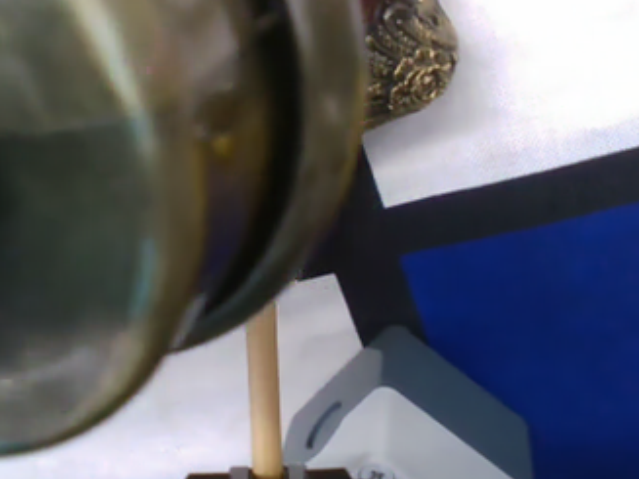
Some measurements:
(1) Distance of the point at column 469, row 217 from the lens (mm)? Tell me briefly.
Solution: Close to 325 millimeters.
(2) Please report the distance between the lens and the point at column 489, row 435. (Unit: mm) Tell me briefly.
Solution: 334 millimeters from the camera.
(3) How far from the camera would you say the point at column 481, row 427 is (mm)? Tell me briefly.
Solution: Close to 334 millimeters.
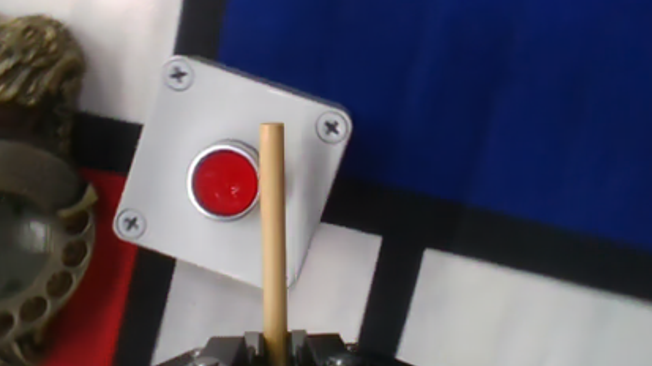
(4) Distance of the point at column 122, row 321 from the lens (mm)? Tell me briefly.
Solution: Close to 362 millimeters.
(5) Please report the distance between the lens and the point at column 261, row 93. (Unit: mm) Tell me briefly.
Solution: 261 millimeters from the camera.
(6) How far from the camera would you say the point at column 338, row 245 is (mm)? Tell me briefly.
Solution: Close to 355 millimeters.
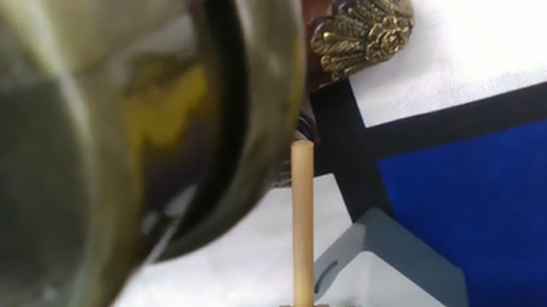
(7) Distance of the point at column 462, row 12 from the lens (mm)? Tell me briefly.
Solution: Close to 271 millimeters.
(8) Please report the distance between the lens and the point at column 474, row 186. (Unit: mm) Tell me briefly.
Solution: 312 millimeters from the camera.
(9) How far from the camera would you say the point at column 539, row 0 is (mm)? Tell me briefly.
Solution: Close to 260 millimeters.
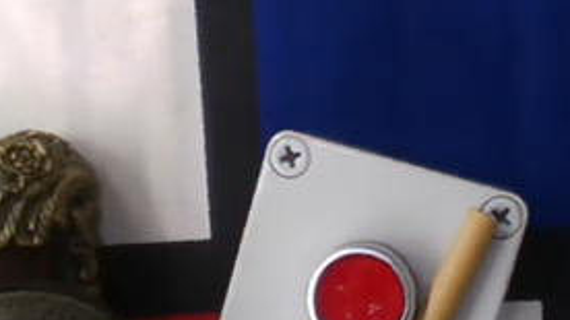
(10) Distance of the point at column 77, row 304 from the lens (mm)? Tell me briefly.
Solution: Close to 279 millimeters.
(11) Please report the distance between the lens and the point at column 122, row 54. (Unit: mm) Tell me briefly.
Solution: 350 millimeters from the camera.
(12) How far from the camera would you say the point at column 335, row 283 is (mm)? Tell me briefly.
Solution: Close to 243 millimeters.
